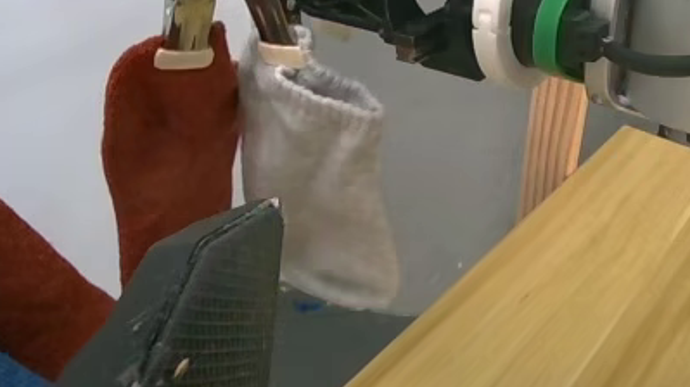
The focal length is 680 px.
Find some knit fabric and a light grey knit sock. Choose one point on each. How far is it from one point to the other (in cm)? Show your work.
Knit fabric: at (172, 120), depth ≈ 26.3 cm
Light grey knit sock: at (300, 123), depth ≈ 26.9 cm
Offset in the image plane ≈ 4.8 cm
Depth offset = 26.9 - 26.3 = 0.6 cm
Straight-line distance = √(offset in the image plane² + depth offset²) = √(4.8² + 0.6²) = 4.8 cm
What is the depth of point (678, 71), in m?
0.176
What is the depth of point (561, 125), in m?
0.523
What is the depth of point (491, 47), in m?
0.213
